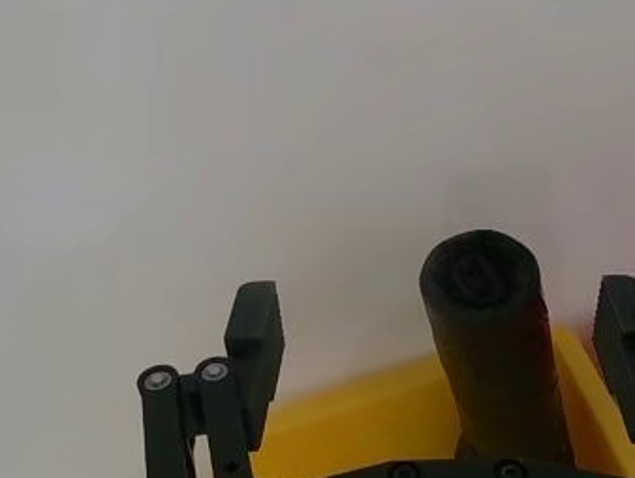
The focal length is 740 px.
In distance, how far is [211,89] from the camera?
28.9cm

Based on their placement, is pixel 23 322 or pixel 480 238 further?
pixel 23 322

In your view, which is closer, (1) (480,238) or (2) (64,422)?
(1) (480,238)

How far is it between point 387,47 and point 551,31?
0.062 meters

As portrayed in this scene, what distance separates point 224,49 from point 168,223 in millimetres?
82

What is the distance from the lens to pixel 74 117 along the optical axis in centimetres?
29.5

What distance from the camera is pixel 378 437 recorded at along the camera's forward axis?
37.1 cm

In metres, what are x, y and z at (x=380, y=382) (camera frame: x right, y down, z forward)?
(0.032, 0.072, 0.369)

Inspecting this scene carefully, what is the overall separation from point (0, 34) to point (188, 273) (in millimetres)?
121

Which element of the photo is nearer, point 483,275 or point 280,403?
point 483,275

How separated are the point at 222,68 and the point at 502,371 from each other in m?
0.151

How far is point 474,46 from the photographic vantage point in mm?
277

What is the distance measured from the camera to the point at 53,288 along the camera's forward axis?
1.120ft

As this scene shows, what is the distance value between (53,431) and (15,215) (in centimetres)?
13.0

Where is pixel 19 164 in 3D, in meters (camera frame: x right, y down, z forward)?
(-0.115, -0.029, 0.306)

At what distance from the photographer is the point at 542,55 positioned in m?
0.276

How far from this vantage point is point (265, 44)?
278 mm

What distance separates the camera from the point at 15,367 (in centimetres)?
36.6

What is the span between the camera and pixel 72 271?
13.26 inches

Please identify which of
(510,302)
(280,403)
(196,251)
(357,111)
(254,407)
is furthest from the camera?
(280,403)

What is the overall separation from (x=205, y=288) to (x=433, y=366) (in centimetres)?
11.6

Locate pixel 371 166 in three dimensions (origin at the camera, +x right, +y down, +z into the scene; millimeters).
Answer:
(23, -30, 309)

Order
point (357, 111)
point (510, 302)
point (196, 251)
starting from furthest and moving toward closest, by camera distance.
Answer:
point (196, 251) > point (357, 111) > point (510, 302)
